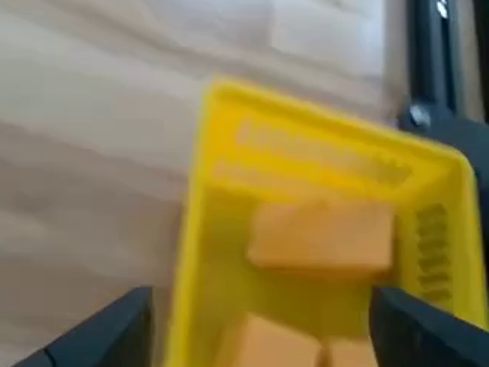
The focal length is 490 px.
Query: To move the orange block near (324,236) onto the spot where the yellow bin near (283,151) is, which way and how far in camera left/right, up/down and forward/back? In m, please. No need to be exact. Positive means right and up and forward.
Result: -0.02, 0.03, -0.01
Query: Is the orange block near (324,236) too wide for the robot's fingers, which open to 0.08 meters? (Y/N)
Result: N
